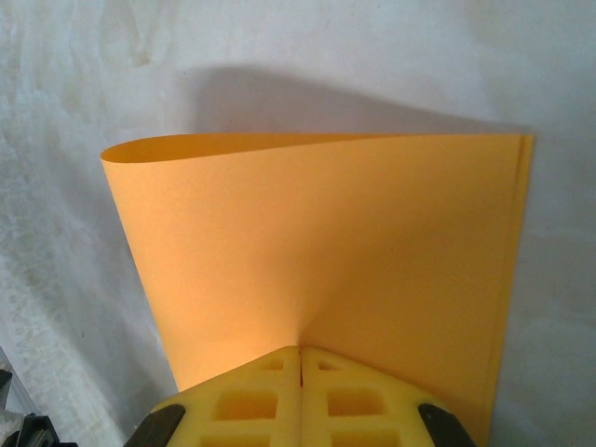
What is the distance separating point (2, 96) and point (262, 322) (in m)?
0.262

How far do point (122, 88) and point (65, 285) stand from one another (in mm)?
158

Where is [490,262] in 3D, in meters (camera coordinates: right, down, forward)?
(0.031, 0.006, 0.058)

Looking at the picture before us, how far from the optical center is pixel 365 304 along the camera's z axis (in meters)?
0.074

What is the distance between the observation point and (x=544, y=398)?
5.8 cm

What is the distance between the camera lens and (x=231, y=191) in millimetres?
78

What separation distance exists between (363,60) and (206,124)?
0.051m

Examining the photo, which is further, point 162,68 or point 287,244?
point 162,68

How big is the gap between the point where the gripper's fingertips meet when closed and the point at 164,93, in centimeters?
8.9

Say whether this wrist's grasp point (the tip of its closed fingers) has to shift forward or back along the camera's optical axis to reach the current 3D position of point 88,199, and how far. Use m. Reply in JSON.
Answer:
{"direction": "forward", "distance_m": 0.080}

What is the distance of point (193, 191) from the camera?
8.1 cm

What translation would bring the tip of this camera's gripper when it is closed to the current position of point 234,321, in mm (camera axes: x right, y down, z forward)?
(-17, -11, 2)

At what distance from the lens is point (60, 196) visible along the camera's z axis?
20.1 cm

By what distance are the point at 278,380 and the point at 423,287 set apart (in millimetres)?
34

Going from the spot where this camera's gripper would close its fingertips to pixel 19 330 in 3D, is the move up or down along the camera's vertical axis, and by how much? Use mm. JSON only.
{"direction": "down", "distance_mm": 73}

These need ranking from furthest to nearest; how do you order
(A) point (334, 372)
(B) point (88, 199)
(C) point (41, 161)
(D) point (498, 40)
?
(C) point (41, 161)
(B) point (88, 199)
(A) point (334, 372)
(D) point (498, 40)

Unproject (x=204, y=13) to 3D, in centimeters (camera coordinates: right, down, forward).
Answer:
(-2.4, -5.5, 9.3)

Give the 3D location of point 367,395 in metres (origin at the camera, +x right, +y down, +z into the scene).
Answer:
(0.013, 0.033, 0.071)

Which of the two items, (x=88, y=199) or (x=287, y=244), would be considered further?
(x=88, y=199)

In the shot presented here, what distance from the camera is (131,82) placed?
12.4 centimetres

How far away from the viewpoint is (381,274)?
6.9 cm

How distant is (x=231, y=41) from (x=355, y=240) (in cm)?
5.8

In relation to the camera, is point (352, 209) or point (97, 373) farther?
point (97, 373)

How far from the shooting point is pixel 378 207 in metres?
0.065

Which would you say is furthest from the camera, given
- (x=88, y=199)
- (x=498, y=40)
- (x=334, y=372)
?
(x=88, y=199)

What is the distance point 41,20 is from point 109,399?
0.205 metres

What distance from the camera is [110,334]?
0.193 metres
